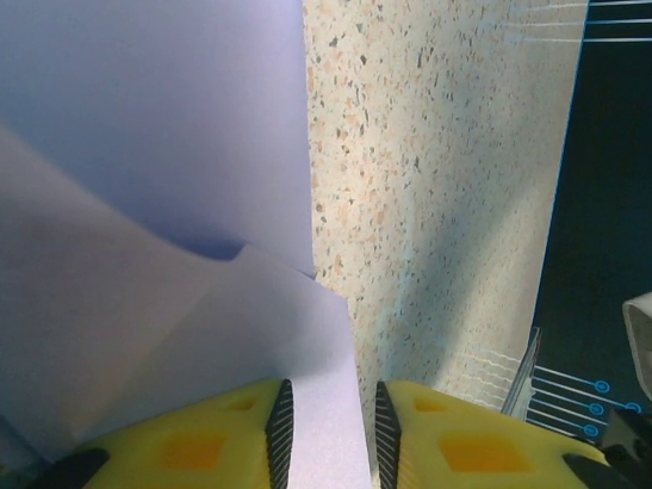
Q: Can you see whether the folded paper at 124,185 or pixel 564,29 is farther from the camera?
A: Pixel 564,29.
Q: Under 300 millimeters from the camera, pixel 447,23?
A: Yep.
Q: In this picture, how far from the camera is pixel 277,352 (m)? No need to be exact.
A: Approximately 0.10 meters.
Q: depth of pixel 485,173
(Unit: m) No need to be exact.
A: Approximately 0.23 meters.
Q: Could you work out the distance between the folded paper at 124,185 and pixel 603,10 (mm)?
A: Approximately 591 millimeters.
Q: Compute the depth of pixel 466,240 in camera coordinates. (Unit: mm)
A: Approximately 223 millimeters.
